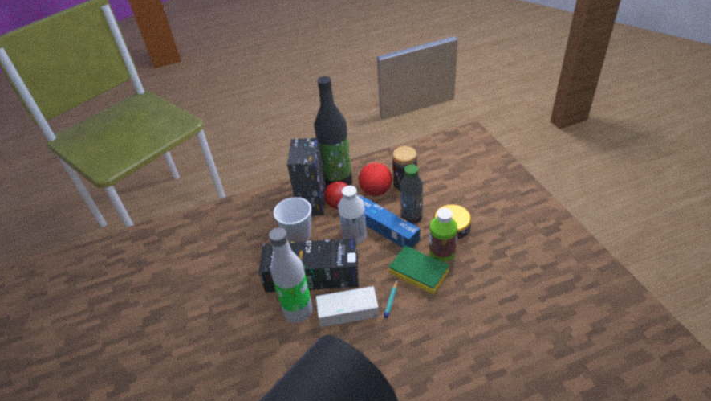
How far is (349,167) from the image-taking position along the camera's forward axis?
1285mm

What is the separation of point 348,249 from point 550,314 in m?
0.417

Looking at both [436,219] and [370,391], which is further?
[436,219]

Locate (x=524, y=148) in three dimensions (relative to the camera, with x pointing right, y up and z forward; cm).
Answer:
(77.5, 24.0, 238.6)

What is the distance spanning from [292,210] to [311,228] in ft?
0.217

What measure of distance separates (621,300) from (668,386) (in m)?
0.179

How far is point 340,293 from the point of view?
1.044m

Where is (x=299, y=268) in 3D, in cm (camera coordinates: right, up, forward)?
(-10.3, -12.4, 95.7)

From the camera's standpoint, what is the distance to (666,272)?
1834 millimetres

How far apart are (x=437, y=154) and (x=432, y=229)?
36.2cm

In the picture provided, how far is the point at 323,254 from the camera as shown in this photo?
3.528ft

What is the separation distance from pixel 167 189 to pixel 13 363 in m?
1.410

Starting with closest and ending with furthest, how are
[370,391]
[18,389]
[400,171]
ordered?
[370,391] < [18,389] < [400,171]

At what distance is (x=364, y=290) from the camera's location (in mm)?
1045

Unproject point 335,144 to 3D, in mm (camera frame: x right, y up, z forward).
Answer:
(-46, 131, 1208)

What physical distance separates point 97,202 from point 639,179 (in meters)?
2.362

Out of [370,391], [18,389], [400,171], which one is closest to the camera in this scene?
[370,391]

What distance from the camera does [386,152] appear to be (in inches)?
55.67

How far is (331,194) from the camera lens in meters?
1.229

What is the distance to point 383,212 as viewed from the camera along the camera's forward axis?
1.190 m

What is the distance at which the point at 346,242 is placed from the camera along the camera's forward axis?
109.5 cm
